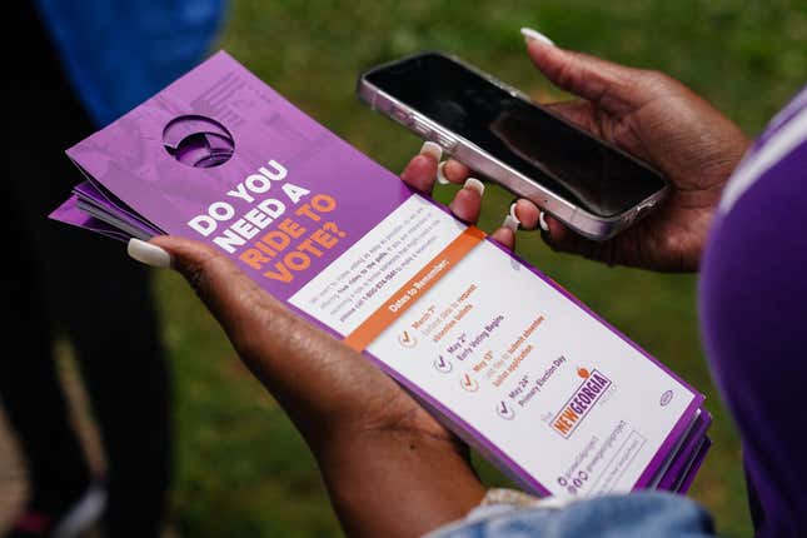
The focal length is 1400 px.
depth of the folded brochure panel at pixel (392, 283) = 52.8 cm
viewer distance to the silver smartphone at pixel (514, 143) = 60.6 cm
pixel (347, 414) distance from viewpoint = 51.4 cm
